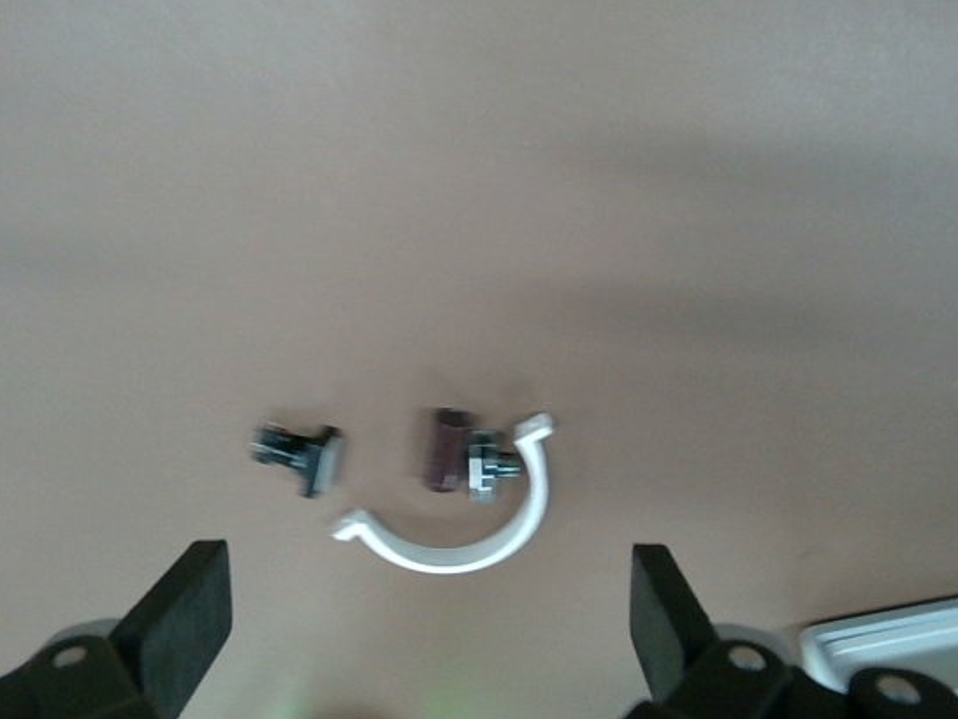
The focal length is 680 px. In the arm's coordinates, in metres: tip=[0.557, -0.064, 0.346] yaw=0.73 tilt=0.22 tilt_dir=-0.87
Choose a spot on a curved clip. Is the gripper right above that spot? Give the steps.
Curved clip: at (355, 526)
Spot straight below the gripper: (460, 260)
Error right in the picture ≈ -0.092 m
Error up in the picture ≈ -0.220 m
Picture right, in the arm's axes = (cos(yaw), sin(yaw)) = (cos(0.73), sin(0.73)) = (0.745, 0.667)
Picture up, in the arm's axes = (-sin(yaw), cos(yaw)) = (-0.667, 0.745)
Move = error right · picture right + error up · picture up = -0.092 · (0.745, 0.667) + (-0.220) · (-0.667, 0.745) = (0.078, -0.225) m
Target = tip + move = (0.557, -0.064) + (0.078, -0.225) = (0.635, -0.289) m
Distance to move = √(0.078² + (-0.225)²) = 0.238 m
Lined up (within 0.02 m)? 0.238 ≥ 0.02, so no
